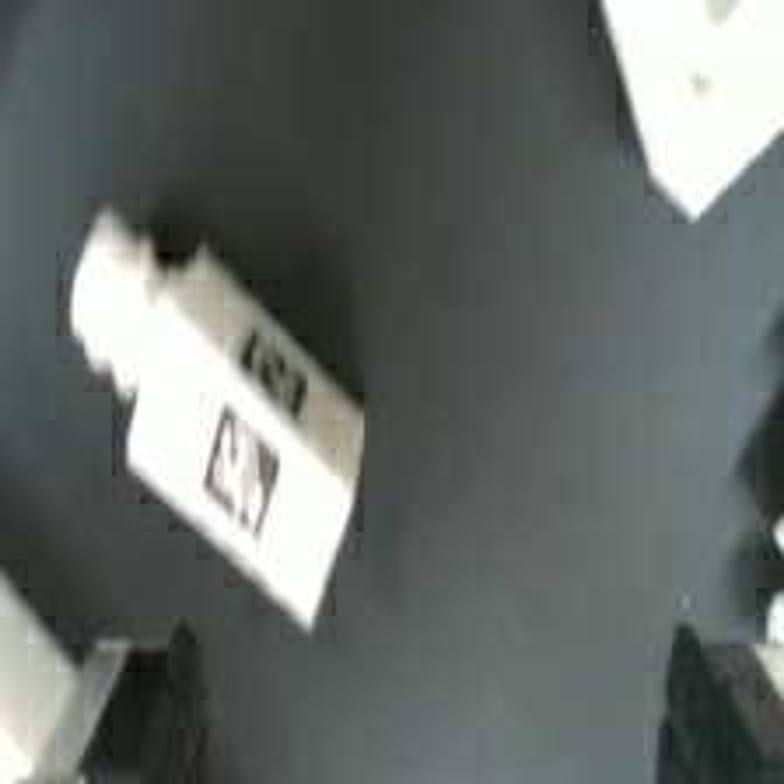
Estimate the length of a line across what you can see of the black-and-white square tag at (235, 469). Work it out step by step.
Actual size ≈ 1.9 cm
Edges: (211, 463), (275, 481)
Apparent size = sqrt((275 - 211)^2 + (481 - 463)^2) = 66 px
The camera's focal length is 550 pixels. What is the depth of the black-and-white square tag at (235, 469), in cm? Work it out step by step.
Depth = focal length * actual size / apparent size = 550 * 1.9 / 66 = 15.8 cm
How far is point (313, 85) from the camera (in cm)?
17.1
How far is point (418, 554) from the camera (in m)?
0.202
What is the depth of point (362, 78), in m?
0.169
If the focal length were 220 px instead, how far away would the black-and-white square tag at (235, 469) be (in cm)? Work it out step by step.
Depth = focal length * actual size / apparent size = 220 * 1.9 / 66 = 6.3 cm
